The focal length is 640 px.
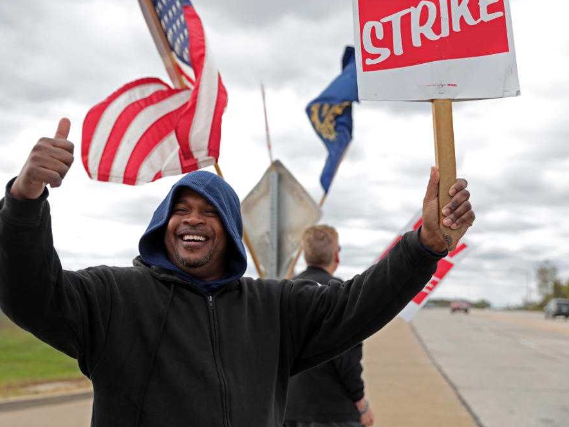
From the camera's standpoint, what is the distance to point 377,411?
359 inches

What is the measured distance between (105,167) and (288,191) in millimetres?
1783

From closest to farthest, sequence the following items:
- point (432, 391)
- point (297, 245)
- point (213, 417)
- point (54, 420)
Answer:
point (213, 417)
point (297, 245)
point (54, 420)
point (432, 391)

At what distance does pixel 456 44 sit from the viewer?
8.34 ft

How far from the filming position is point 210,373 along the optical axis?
226cm

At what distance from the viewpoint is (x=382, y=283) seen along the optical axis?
7.85 ft

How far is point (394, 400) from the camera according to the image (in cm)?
994

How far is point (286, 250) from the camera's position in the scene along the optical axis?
6.21 metres

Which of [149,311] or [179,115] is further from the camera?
[179,115]

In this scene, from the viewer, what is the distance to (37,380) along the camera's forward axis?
1058 centimetres

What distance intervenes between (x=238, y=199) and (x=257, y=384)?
2.80 ft

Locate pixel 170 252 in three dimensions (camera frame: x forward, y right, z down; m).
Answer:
(2.64, -0.47, 0.16)

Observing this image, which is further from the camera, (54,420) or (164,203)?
(54,420)

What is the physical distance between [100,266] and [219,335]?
539mm

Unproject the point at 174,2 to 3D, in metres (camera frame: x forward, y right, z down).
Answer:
(5.57, -0.97, -1.84)

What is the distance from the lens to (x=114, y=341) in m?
2.26

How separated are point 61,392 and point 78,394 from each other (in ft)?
0.80

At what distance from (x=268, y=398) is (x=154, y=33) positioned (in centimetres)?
435

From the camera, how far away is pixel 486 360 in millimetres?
15919

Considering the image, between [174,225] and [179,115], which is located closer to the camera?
[174,225]

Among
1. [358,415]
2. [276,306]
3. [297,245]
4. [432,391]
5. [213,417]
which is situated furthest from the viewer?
[432,391]

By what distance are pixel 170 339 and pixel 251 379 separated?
1.10 feet

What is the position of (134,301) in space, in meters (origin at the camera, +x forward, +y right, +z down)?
(2.36, -0.56, 0.33)
